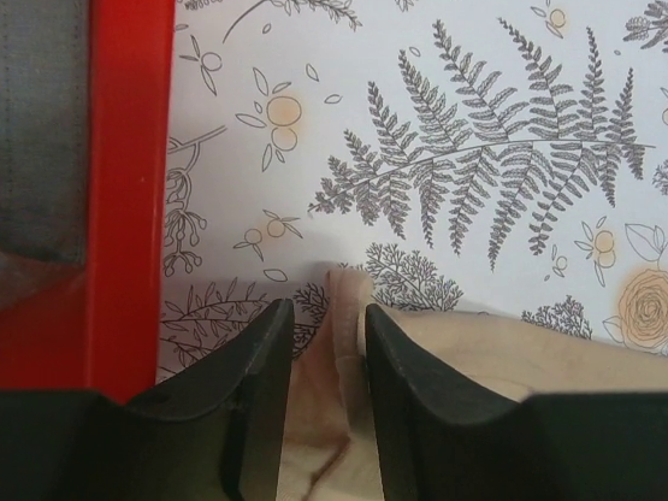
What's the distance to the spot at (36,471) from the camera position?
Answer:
3.0 centimeters
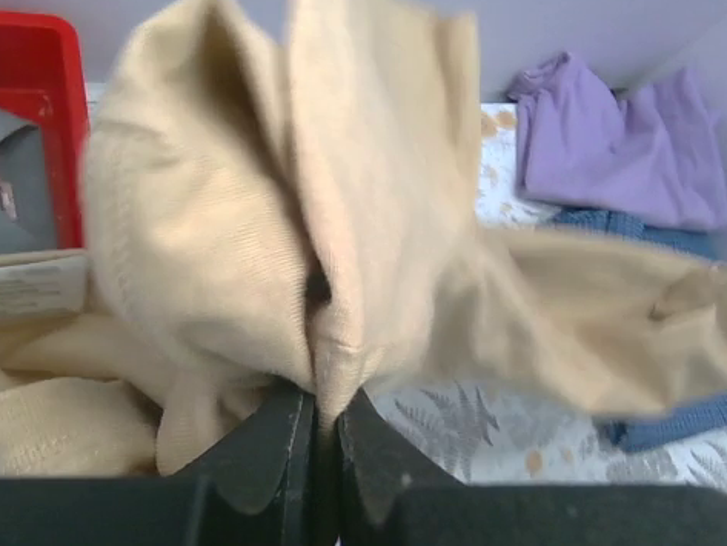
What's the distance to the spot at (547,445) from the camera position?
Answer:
62.8 centimeters
